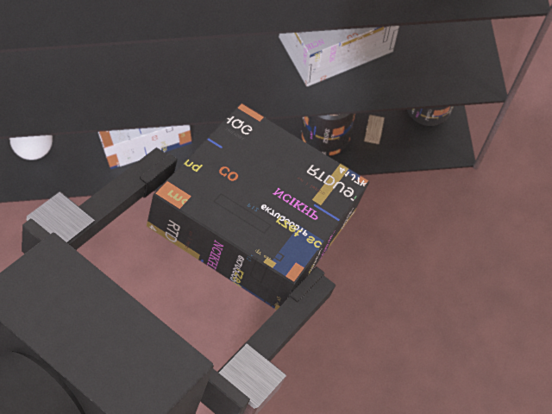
Question: the box broader than 17 cm
Reply YES or NO.
Answer: NO

Question: Depth to the box, please. Use cm. Digits only.
Answer: 44.8

